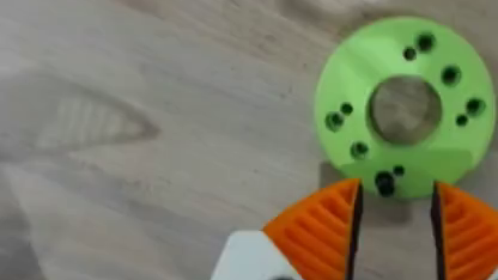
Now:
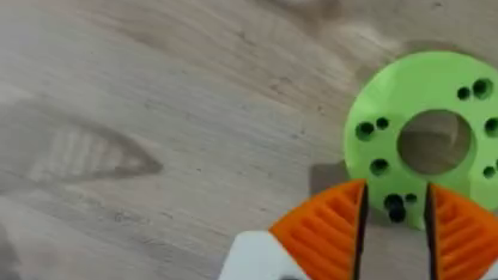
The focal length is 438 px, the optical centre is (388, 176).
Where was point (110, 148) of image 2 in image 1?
[110, 115]
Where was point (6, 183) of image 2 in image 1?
[16, 152]
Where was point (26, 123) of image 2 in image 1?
[33, 93]
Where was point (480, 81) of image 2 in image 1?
moved
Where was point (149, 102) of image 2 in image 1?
[144, 68]
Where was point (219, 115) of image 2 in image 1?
[210, 78]
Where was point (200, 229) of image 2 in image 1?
[196, 192]
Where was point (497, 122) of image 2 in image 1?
moved
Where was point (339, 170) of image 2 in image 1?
hidden
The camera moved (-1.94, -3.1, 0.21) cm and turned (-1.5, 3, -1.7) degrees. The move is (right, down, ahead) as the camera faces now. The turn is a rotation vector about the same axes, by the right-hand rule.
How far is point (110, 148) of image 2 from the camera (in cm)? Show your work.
Match in image 1: (110, 115)
Lens distortion: small
Corrected for the turn = (110, 115) rotated by (1.5, -3, 1.7) degrees = (78, 92)
Disparity in y = 92 - 148 = -56 px
Pixels from centre = 92 - 176 = -84 px
Depth = (focal length * move down - pixels from centre * move ahead) / disparity = (438 * (-3.1) - (-84) * 0.21) / (-56) = (-1357.8 - (-17.64)) / (-56) = -1340.16 / (-56) = 23.9 cm
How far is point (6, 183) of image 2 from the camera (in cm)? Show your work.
Match in image 1: (16, 152)
Lens distortion: small
Corrected for the turn = (16, 152) rotated by (1.5, -3, 1.7) degrees = (-25, 127)
Disparity in y = 127 - 183 = -56 px
Pixels from centre = 127 - 176 = -49 px
Depth = (focal length * move down - pixels from centre * move ahead) / disparity = (438 * (-3.1) - (-49) * 0.21) / (-56) = (-1357.8 - (-10.29)) / (-56) = -1347.51 / (-56) = 24.1 cm
